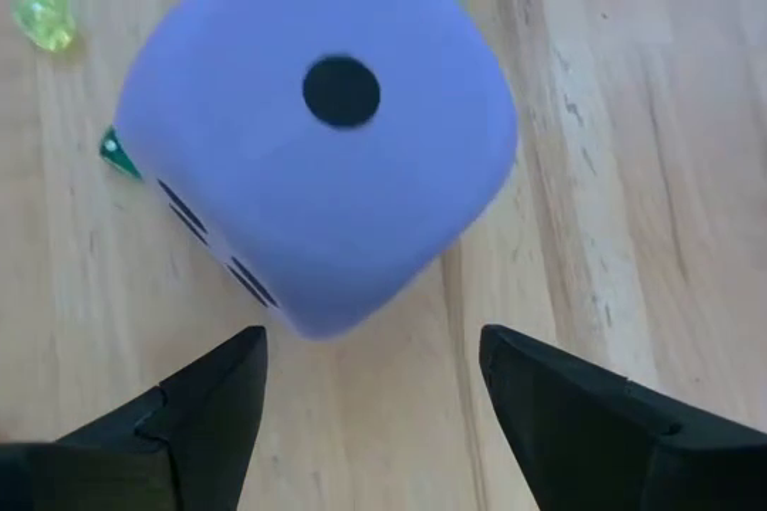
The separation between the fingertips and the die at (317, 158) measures 2 inches.
